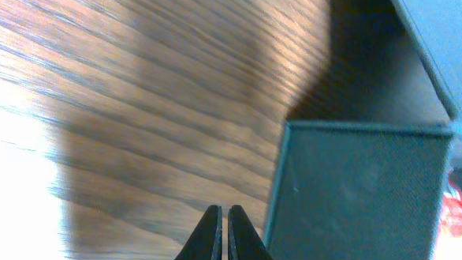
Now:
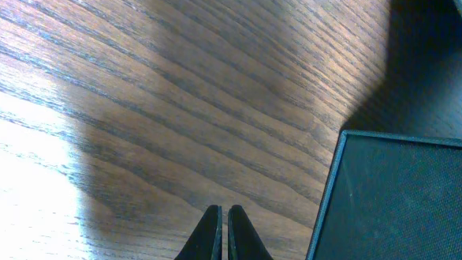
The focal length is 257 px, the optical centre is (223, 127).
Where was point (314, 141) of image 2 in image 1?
[255, 135]
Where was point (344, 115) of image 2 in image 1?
[287, 105]
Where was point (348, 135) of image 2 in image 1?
[292, 126]
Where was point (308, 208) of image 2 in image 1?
[255, 207]
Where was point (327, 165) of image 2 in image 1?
[272, 159]
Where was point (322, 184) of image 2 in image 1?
[267, 180]
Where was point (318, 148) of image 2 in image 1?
[260, 142]
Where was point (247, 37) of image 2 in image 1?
[165, 27]
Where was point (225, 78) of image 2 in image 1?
[143, 74]
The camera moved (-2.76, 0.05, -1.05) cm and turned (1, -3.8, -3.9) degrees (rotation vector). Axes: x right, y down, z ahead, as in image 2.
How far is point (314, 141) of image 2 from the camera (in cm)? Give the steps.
In image 1: (255, 135)
Lens distortion: small
Without the rotation = (255, 135) rotated by (-1, 3.8, 3.9) degrees = (272, 142)
Parallax in x = 272 - 314 = -42 px
Pixels from centre = 272 - 223 = 49 px
Depth = (focal length × move right - pixels from centre × move ahead) / parallax = (257 × (-2.76) - 49 × (-1.05)) / (-42) = (-709.32 - (-51.45)) / (-42) = -657.87 / (-42) = 15.7 cm
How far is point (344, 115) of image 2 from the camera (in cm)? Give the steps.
In image 1: (287, 105)
Lens distortion: small
Without the rotation = (287, 105) rotated by (-1, 3.8, 3.9) degrees = (307, 114)
Parallax in x = 307 - 344 = -37 px
Pixels from centre = 307 - 223 = 84 px
Depth = (focal length × move right - pixels from centre × move ahead) / parallax = (257 × (-2.76) - 84 × (-1.05)) / (-37) = (-709.32 - (-88.2)) / (-37) = -621.12 / (-37) = 16.8 cm
